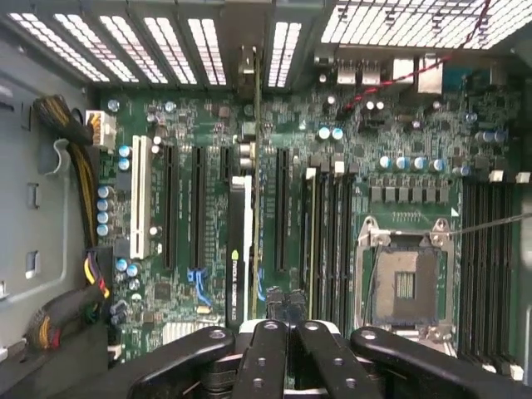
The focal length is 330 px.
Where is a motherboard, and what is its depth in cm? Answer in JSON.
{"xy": [235, 203], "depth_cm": 16.8}
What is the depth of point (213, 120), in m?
0.242
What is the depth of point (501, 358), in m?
0.243
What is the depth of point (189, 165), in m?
0.241
